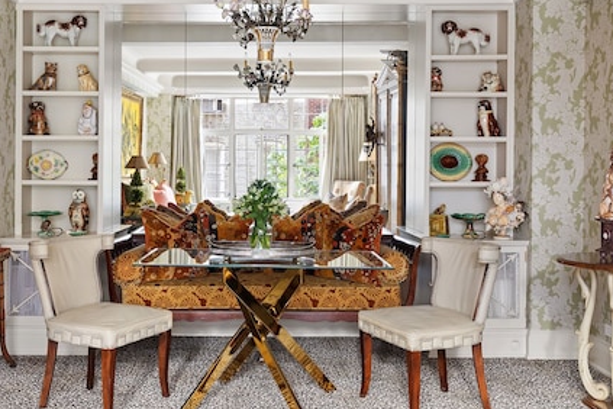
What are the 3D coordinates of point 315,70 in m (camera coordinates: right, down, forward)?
(0.13, -2.03, 10.10)

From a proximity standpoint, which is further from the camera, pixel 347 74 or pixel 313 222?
pixel 347 74

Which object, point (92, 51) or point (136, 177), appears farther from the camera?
point (136, 177)

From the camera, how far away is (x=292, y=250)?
3751 mm

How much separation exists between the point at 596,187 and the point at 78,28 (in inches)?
153

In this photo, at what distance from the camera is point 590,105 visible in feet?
15.4

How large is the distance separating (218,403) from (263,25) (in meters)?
2.36

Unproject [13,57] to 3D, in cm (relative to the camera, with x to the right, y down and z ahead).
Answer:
(-220, -110, 487)

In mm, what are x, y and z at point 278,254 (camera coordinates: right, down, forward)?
(-148, 263, 3557)

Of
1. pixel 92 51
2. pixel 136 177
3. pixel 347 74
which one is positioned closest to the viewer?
pixel 92 51

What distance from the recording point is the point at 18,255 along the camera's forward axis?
463 centimetres

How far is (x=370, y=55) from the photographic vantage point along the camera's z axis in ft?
30.8

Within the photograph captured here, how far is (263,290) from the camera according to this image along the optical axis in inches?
183

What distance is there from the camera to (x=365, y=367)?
3896mm

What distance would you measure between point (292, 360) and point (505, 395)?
1.35 metres

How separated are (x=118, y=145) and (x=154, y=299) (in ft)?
4.62

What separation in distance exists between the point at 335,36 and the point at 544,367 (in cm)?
463

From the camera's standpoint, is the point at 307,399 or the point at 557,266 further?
the point at 557,266

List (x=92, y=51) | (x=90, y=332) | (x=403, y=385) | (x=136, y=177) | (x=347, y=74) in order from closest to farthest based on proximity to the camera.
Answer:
(x=90, y=332) → (x=403, y=385) → (x=92, y=51) → (x=136, y=177) → (x=347, y=74)

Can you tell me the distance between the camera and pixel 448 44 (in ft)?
17.2

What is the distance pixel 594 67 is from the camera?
4.64 m

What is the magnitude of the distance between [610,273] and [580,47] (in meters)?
1.97

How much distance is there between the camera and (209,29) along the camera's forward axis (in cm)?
778
